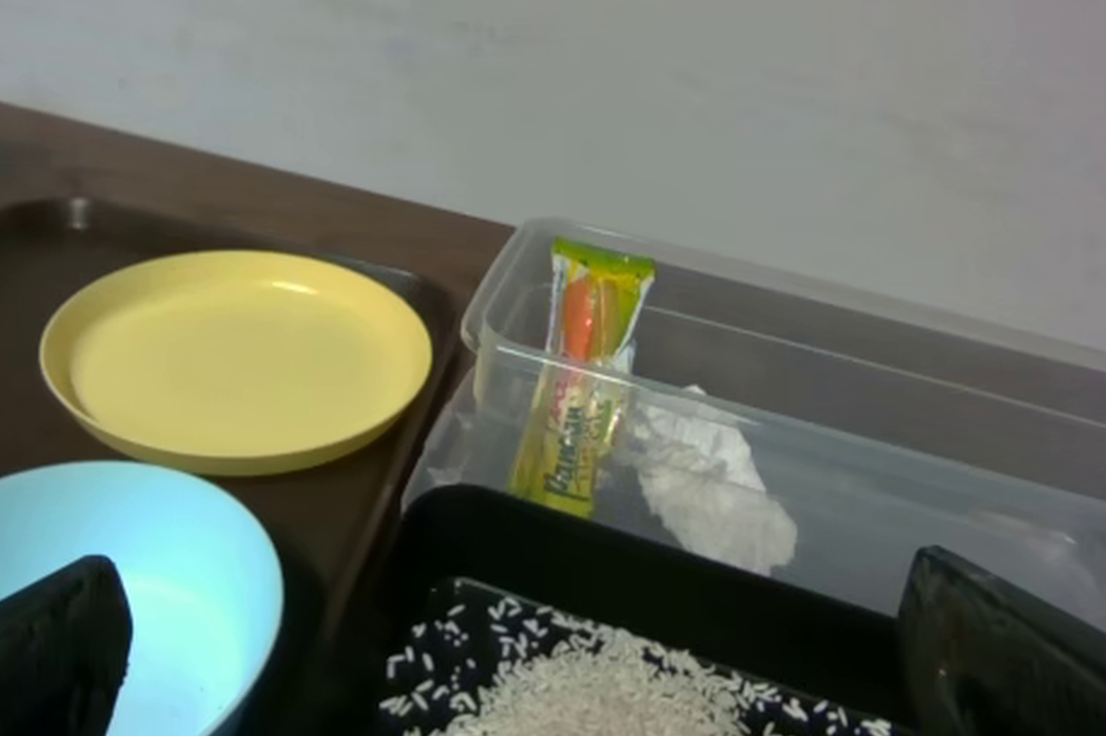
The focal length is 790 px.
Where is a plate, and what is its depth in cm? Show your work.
Location: (240, 360)
Endpoints: (42, 363), (428, 363)
Span in the image = 428 − 42 = 386 px
Physical span ≈ 17.9 cm
Depth = focal length × physical span ÷ span in the image = 790 × 17.9 ÷ 386 = 36.6 cm
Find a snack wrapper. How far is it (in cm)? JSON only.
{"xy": [604, 278], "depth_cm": 35.0}
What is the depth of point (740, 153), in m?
0.55
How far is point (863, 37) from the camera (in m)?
0.50
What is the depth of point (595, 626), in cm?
29.5
